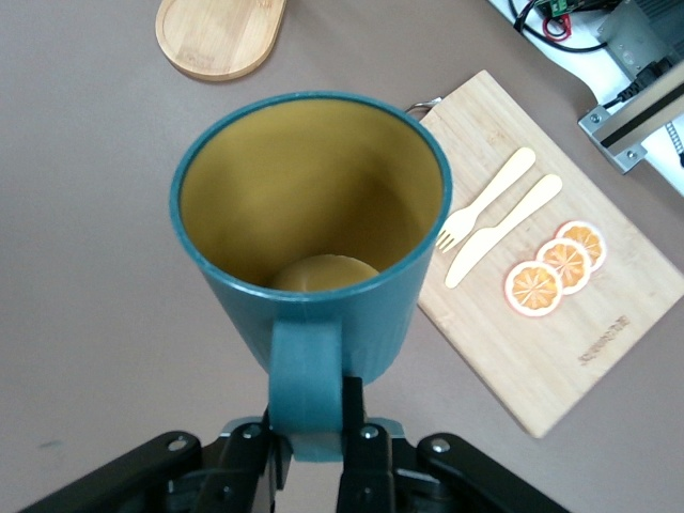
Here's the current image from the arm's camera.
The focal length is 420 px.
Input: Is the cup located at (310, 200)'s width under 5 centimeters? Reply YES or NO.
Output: NO
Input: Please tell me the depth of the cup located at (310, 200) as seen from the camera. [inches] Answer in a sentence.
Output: Along the camera's viewing axis, the cup located at (310, 200) is 6.7 inches out.
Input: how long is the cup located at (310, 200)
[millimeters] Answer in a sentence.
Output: The length of the cup located at (310, 200) is about 101 millimeters.
